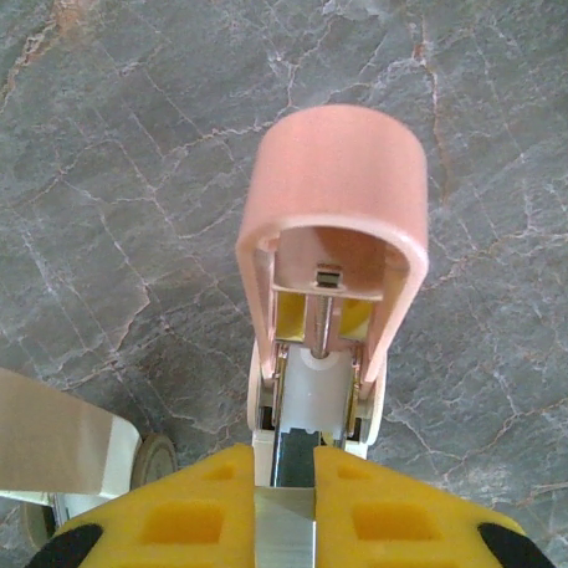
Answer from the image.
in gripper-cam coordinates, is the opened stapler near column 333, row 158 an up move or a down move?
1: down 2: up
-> 2
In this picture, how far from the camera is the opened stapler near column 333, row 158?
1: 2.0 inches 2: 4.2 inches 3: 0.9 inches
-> 1
